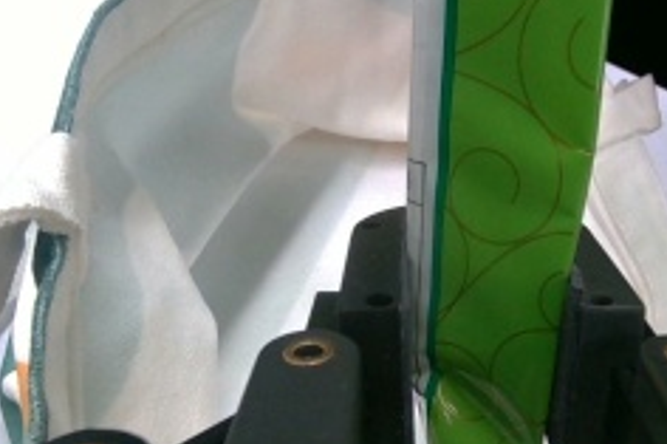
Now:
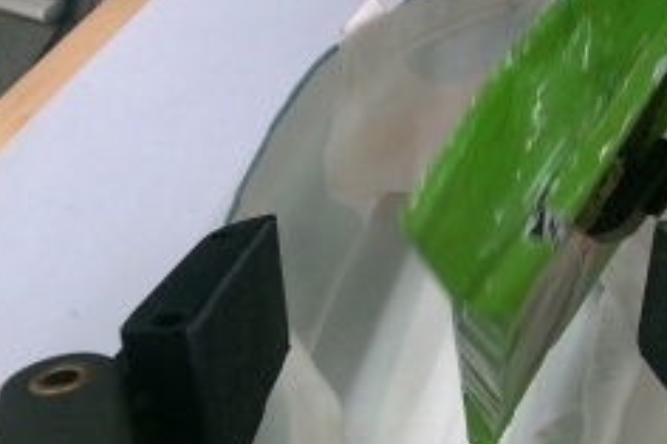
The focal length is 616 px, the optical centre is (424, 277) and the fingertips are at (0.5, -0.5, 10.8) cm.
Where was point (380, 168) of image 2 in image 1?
[302, 94]
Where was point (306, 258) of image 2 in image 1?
[192, 166]
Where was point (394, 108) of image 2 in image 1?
[332, 25]
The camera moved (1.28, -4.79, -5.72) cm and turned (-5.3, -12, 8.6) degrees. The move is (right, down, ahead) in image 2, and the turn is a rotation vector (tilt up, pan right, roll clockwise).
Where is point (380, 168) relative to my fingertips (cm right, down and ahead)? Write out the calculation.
Same point in image 1: (302, 94)
Lens distortion: small
Without the rotation = (302, 94) rotated by (5.3, 12, -8.6) degrees = (400, 46)
Disparity in y = 46 - 168 = -122 px
Pixels from centre = 46 - 277 = -231 px
Depth = (focal length * move down - pixels from centre * move ahead) / disparity = (616 * (-4.79) - (-231) * (-5.72)) / (-122) = (-2950.64 - 1321.32) / (-122) = -4271.96 / (-122) = 35.0 cm
Right of the camera = (x - centre x) * depth / focal length = (380 - 424) * 35.0 / 616 = -2.5 cm
Down from the camera = (y - centre y) * depth / focal length = (168 - 277) * 35.0 / 616 = -6.2 cm
Offset = (right, down, depth) - fingertips = (-2.5, -6.2, 35.0) - (0.5, -0.5, 10.8) = (-3.0, -5.7, 24.2) cm
Between the fingers? no
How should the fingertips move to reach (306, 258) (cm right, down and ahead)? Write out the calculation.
Same point in image 1: (192, 166)
Lens distortion: small
Without the rotation = (192, 166) rotated by (5.3, 12, -8.6) degrees = (310, 140)
Disparity in y = 140 - 258 = -118 px
Pixels from centre = 140 - 277 = -137 px
Depth = (focal length * move down - pixels from centre * move ahead) / disparity = (616 * (-4.79) - (-137) * (-5.72)) / (-118) = (-2950.64 - 783.64) / (-118) = -3734.28 / (-118) = 31.6 cm
Right of the camera = (x - centre x) * depth / focal length = (306 - 424) * 31.6 / 616 = -6.1 cm
Down from the camera = (y - centre y) * depth / focal length = (258 - 277) * 31.6 / 616 = -1.0 cm
Offset = (right, down, depth) - fingertips = (-6.1, -1.0, 31.6) - (0.5, -0.5, 10.8) = (-6.6, -0.5, 20.8) cm
Between the fingers? no
